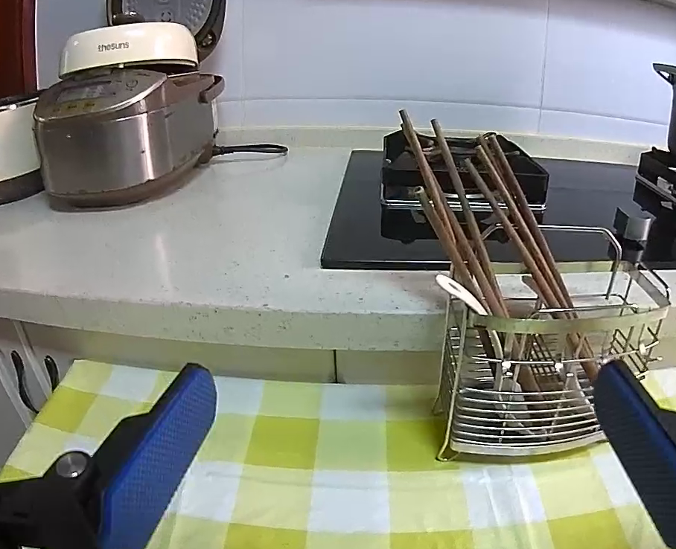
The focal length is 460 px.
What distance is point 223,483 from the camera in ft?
1.08

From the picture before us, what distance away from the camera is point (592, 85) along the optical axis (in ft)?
2.60

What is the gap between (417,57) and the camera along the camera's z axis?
81.2 centimetres

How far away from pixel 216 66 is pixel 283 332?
27.35 inches

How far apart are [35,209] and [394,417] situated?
63.7 centimetres

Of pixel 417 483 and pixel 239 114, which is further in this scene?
pixel 239 114

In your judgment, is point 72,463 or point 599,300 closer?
point 72,463

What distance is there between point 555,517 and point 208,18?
0.91 m

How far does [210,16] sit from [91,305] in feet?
2.04

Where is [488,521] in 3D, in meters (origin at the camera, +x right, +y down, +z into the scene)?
(0.101, 0.182, 0.286)

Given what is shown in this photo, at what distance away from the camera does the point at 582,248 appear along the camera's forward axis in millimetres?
444

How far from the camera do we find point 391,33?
0.79 metres

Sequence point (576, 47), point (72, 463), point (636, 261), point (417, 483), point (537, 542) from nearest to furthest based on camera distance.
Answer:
point (72, 463) → point (537, 542) → point (417, 483) → point (636, 261) → point (576, 47)

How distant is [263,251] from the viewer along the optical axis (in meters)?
0.47

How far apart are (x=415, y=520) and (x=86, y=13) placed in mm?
1112

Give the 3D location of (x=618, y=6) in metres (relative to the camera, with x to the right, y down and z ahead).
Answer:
(0.566, -0.556, 0.700)

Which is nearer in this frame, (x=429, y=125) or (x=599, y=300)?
(x=599, y=300)

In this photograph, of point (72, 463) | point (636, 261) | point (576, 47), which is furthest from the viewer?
point (576, 47)

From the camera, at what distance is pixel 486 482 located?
31.9cm

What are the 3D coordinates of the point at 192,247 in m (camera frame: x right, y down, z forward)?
(-0.160, -0.028, 0.487)

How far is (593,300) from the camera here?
0.33m

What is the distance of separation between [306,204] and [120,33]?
1.189 feet

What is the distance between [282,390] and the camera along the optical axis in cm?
42.7
